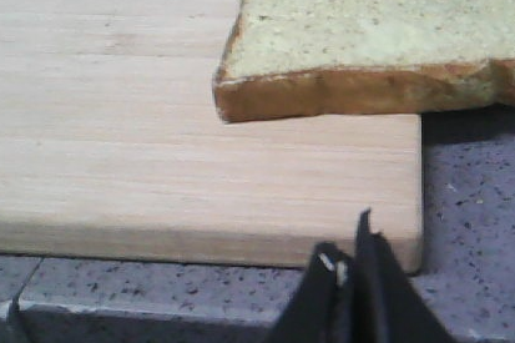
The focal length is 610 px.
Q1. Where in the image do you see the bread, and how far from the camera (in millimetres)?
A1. [388, 40], 256 mm

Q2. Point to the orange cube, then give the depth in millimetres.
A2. I can't find the orange cube in this picture.

